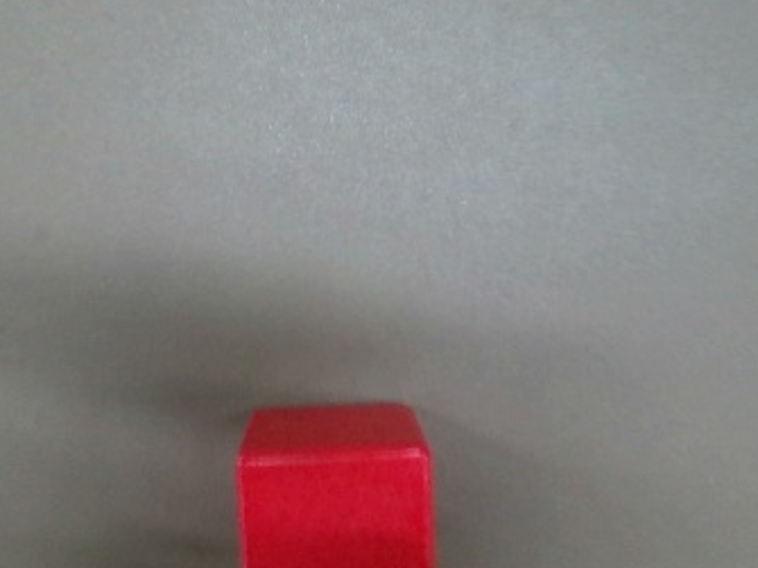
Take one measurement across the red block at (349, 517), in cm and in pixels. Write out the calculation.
Actual span ≈ 4.9 cm
Opposite edges: (239, 521), (434, 514)
Span in the image = √((434 - 239)² + (521 - 514)²) = 195 px
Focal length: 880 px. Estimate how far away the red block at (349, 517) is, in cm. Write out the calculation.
Depth = focal length × actual span / span in the image = 880 × 4.9 / 195 = 22.1 cm
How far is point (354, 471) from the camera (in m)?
0.220
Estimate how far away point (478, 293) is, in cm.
26.0
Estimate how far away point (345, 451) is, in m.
0.221
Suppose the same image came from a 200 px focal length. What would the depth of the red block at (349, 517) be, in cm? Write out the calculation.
Depth = focal length × actual span / span in the image = 200 × 4.9 / 195 = 5.0 cm
